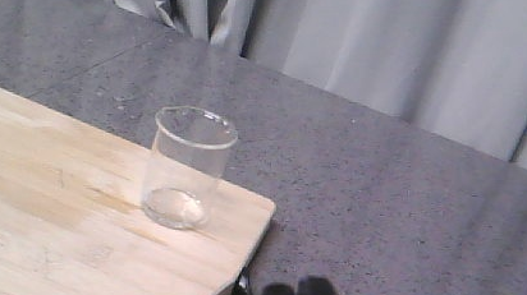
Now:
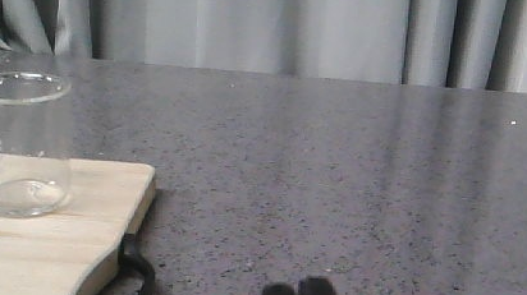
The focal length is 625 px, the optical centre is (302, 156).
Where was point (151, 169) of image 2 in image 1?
[273, 205]
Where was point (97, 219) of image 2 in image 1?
[225, 246]
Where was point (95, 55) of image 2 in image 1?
[242, 53]
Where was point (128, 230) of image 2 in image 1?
[246, 264]
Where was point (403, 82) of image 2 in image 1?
[511, 161]
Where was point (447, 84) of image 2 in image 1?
out of view
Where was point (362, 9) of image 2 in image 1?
[494, 84]
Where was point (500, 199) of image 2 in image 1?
out of view
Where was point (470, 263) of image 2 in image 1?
out of view
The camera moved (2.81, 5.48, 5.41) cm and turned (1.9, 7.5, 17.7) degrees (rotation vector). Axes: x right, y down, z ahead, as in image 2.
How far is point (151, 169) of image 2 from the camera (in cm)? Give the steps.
Same point in image 1: (273, 205)
Lens distortion: small
Without the rotation = (273, 205) rotated by (-1.9, -7.5, -17.7) degrees = (211, 246)
Parallax in y = 246 − 169 = 77 px
Pixels from centre = 246 − 156 = 90 px
Depth = (focal length × move down − pixels from centre × move ahead) / parallax = (625 × 5.48 − 90 × 5.41) / 77 = (3425 − 486.9) / 77 = 2938.1 / 77 = 38.2 cm
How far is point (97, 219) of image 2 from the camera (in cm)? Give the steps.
Same point in image 1: (225, 246)
Lens distortion: small
Without the rotation = (225, 246) rotated by (-1.9, -7.5, -17.7) degrees = (176, 302)
Parallax in y = 302 − 219 = 83 px
Pixels from centre = 302 − 156 = 146 px
Depth = (focal length × move down − pixels from centre × move ahead) / parallax = (625 × 5.48 − 146 × 5.41) / 83 = (3425 − 789.86) / 83 = 2635.14 / 83 = 31.7 cm
